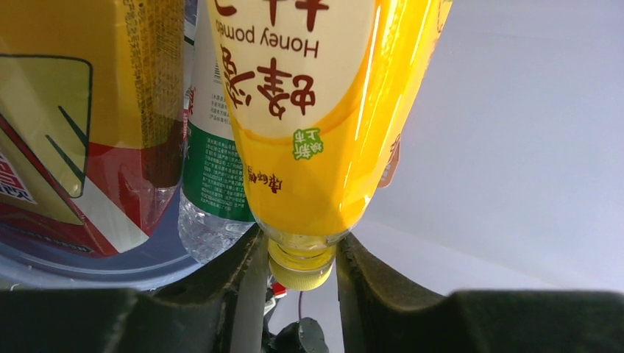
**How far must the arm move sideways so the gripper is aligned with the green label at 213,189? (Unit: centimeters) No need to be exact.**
4 cm left

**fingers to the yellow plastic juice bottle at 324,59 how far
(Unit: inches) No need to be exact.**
4 in

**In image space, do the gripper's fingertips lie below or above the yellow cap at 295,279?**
above

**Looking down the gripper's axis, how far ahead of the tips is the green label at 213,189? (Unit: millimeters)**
5 mm

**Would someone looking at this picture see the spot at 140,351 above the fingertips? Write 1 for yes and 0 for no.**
0

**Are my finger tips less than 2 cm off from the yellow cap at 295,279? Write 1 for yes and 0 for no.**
0

